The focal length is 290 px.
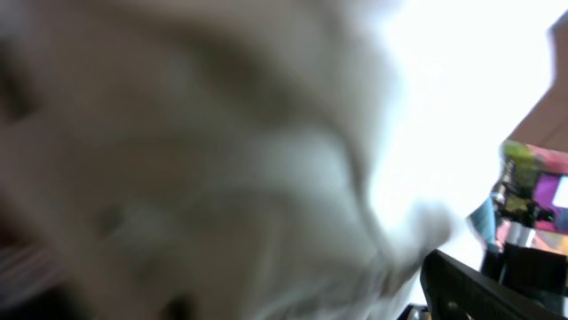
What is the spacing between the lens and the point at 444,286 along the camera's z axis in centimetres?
8.2

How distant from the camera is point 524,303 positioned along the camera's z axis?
0.061 meters

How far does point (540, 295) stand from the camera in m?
0.360

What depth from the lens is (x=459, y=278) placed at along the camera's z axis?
2.98 inches

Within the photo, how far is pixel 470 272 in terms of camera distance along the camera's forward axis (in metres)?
0.074
